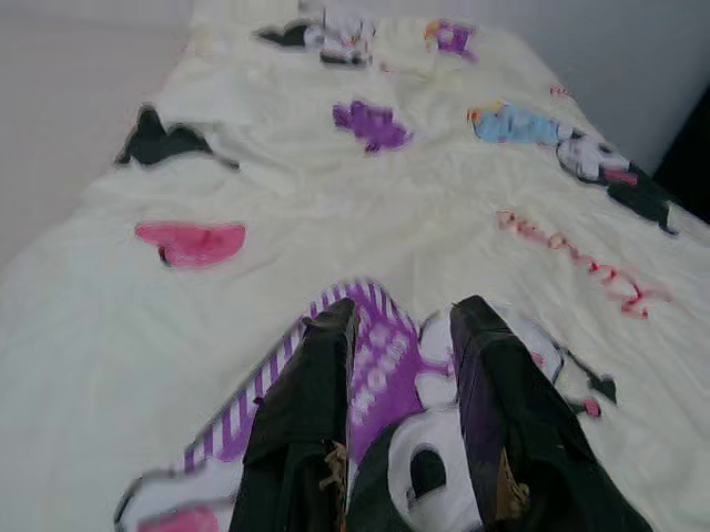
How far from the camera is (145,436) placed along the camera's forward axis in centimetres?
20.9

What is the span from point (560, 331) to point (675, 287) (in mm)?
143

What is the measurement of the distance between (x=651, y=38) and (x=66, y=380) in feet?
3.613

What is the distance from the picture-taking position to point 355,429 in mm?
223

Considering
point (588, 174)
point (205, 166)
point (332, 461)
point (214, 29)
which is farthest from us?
point (214, 29)

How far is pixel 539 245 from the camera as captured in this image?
1.254 ft

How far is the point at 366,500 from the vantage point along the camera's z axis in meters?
0.203

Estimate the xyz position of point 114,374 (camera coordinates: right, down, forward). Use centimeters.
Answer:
(-12.3, 5.7, 22.9)

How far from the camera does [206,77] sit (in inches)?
20.88

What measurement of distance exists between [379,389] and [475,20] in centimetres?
84.2

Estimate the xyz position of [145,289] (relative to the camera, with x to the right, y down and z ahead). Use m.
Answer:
(-0.126, 0.017, 0.272)

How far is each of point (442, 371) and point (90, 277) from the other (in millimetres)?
218

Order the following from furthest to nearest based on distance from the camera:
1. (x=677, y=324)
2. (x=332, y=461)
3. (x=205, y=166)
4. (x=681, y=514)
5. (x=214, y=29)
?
(x=214, y=29), (x=205, y=166), (x=677, y=324), (x=681, y=514), (x=332, y=461)

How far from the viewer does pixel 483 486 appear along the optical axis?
0.077 metres

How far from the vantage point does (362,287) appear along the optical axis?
0.298 m

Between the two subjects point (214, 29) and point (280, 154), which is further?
point (214, 29)

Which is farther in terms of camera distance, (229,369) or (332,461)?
(229,369)

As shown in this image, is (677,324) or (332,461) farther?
(677,324)

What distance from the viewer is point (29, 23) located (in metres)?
0.810

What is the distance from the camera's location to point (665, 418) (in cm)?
26.4

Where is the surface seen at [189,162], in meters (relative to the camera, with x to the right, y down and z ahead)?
(-0.151, -0.091, 0.409)

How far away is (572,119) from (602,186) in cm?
23.2

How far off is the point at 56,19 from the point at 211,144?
678 millimetres
